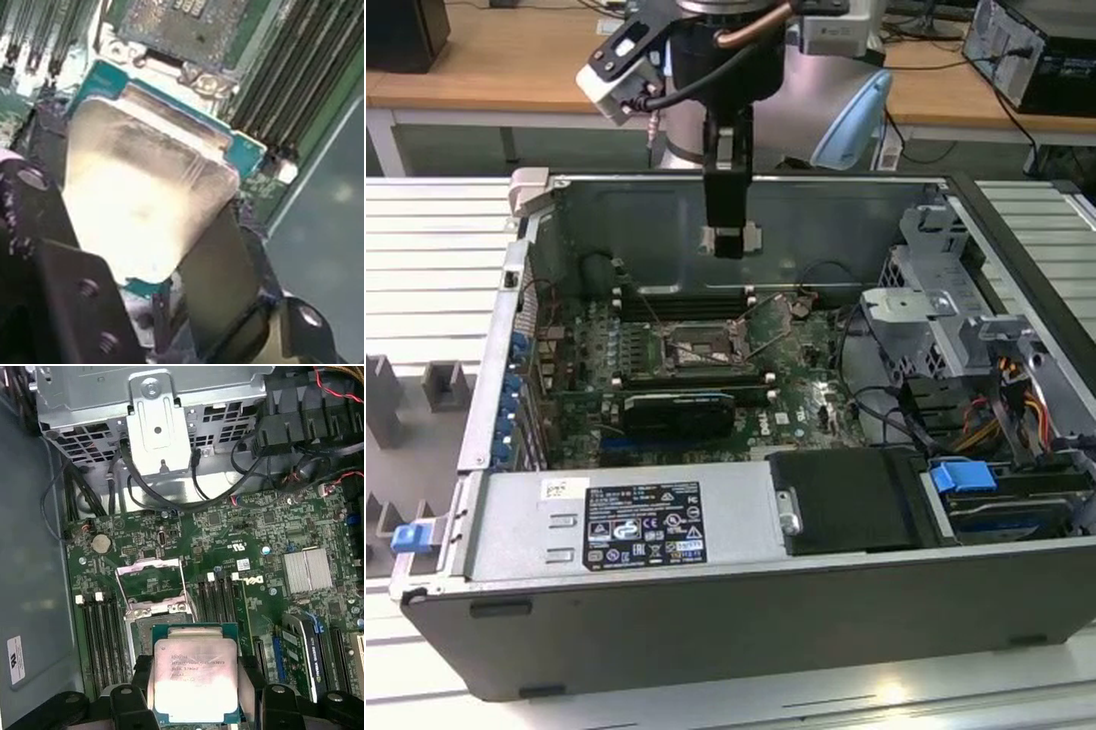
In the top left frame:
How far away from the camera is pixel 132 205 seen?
14.9cm

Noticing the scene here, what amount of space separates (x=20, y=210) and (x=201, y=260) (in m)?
0.06

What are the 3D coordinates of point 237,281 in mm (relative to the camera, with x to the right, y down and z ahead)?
(11, 21, 136)

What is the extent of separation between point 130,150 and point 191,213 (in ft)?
0.07

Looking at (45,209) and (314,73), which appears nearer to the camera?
(45,209)

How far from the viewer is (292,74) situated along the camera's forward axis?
0.31 meters

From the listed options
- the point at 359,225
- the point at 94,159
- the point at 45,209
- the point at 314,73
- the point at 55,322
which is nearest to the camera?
the point at 55,322

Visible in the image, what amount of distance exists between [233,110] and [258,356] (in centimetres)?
21.8

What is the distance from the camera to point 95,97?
137 mm

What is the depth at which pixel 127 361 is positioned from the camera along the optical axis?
76mm

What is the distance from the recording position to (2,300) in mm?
92

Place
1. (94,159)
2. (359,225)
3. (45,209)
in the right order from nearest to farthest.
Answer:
(45,209), (94,159), (359,225)

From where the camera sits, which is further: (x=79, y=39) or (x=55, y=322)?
(x=79, y=39)

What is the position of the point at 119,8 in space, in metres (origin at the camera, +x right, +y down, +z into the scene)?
(-0.028, -0.077, 0.288)

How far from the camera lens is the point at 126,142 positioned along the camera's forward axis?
0.463 feet

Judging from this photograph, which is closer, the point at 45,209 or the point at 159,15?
the point at 45,209

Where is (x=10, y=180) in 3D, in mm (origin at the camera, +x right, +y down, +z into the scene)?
(-29, 0, 107)

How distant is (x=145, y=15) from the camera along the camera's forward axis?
0.29 m

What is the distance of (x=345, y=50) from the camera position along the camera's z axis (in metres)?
0.31

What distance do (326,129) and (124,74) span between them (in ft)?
0.69

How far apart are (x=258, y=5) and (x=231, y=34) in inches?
0.66

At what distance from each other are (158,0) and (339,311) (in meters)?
0.15

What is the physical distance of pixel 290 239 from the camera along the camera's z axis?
33.4 centimetres
